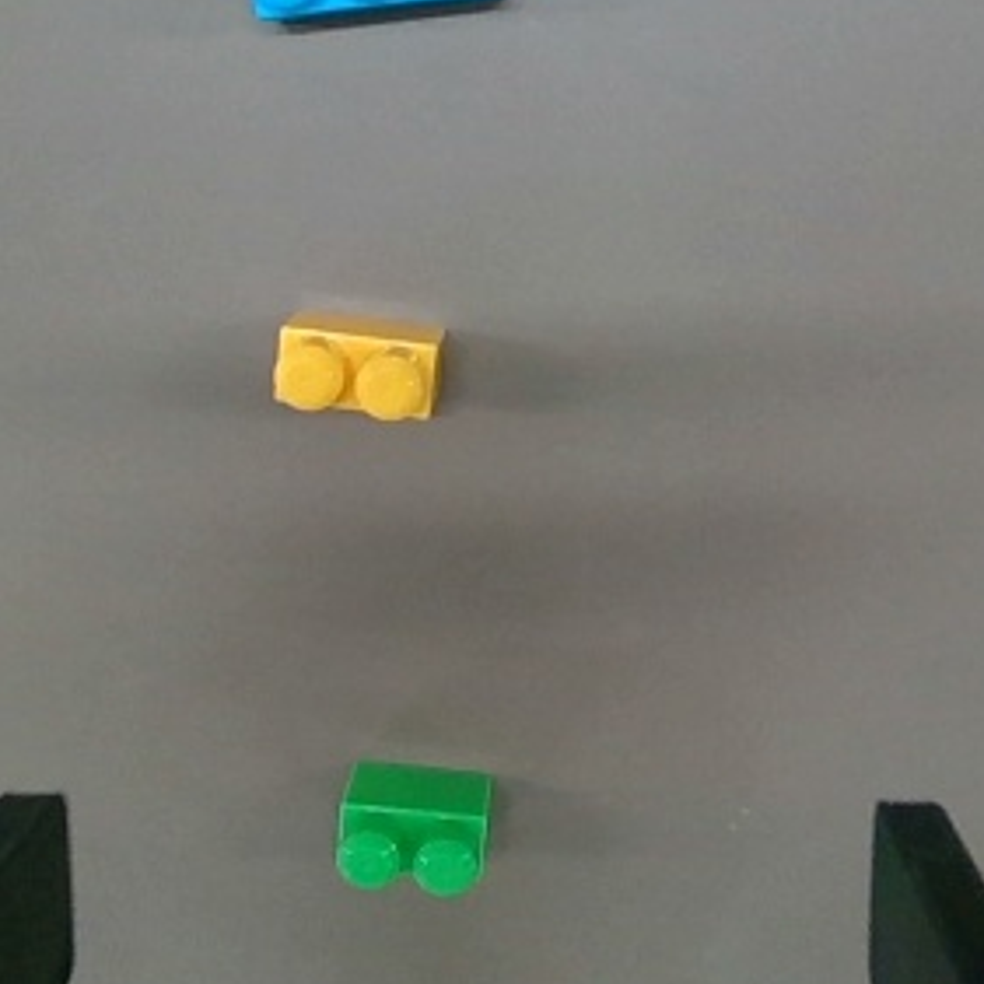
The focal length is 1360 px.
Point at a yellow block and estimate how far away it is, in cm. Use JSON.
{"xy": [337, 362], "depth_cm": 52.9}
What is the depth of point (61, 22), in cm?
54.8
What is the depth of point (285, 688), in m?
0.602
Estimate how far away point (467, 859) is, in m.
0.565
